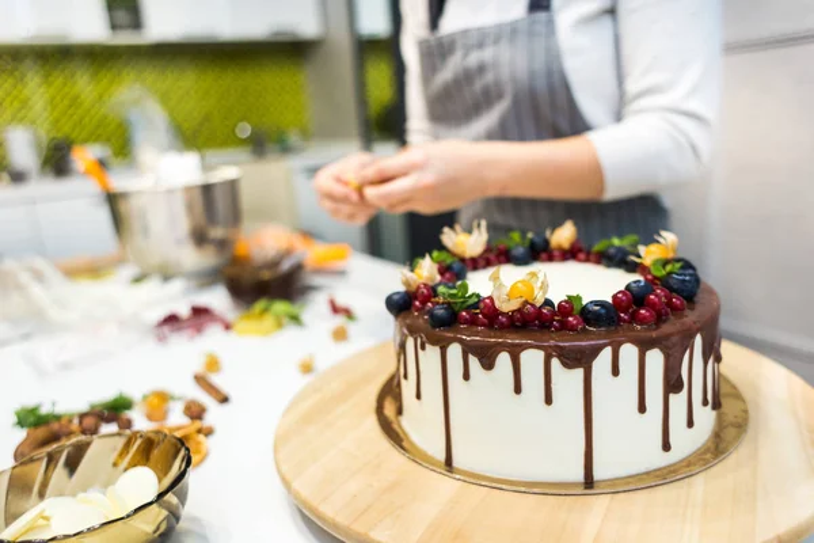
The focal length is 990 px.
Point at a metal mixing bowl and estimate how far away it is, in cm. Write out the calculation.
Location: (181, 224)
Endpoints: (118, 235), (239, 213)
Span in pixels = √((239 − 118)² + (235 − 213)²) = 123 px
Actual span ≈ 20.0 cm
Distance from the camera = focal length × actual span ÷ span in pixels = 990 × 20.0 ÷ 123 = 161.0 cm
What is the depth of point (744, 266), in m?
1.700
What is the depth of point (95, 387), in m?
1.284
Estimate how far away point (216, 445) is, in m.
1.118
